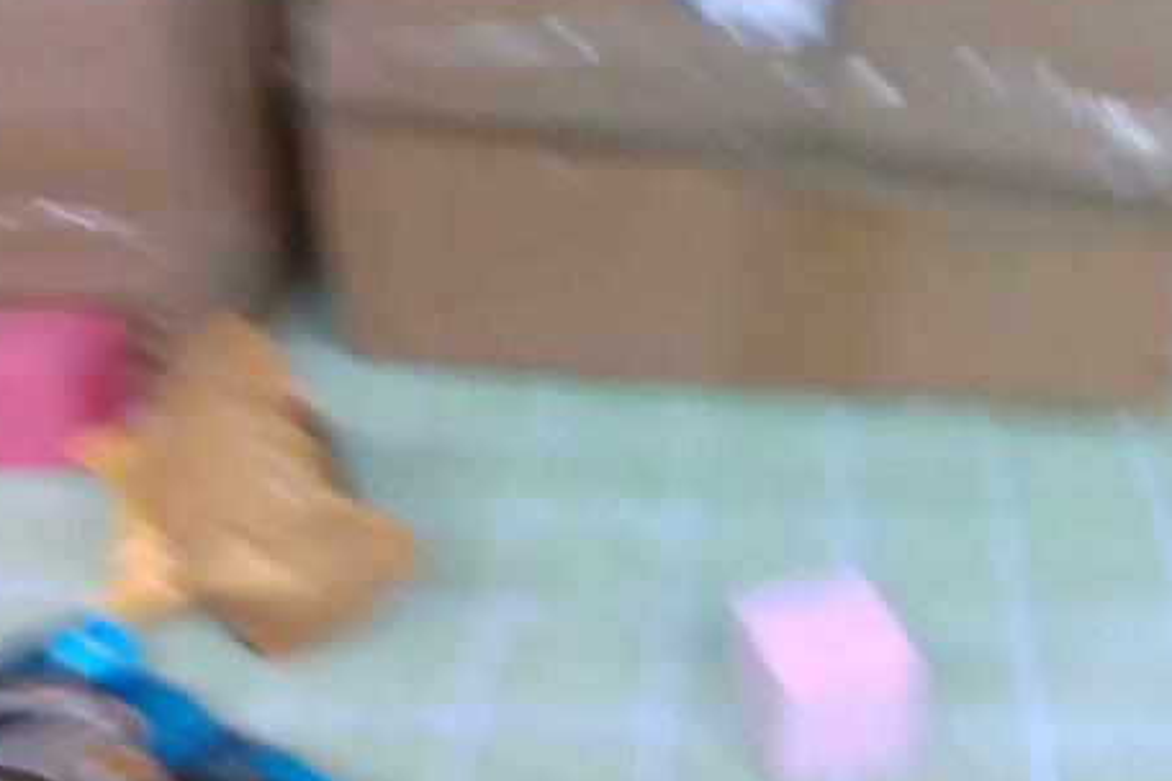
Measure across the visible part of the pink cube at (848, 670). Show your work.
True size ≈ 4.6 cm
Opposite edges: (741, 703), (916, 650)
Size in the image = √((916 - 741)² + (703 - 650)²) = 183 px
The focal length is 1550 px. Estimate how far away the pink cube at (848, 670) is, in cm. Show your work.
Depth = focal length · true size / size in the image = 1550 · 4.6 / 183 = 39.0 cm
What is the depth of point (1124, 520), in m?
0.487
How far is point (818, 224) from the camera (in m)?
0.486
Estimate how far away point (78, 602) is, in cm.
42.0
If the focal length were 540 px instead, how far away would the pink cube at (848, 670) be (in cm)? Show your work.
Depth = focal length · true size / size in the image = 540 · 4.6 / 183 = 13.6 cm
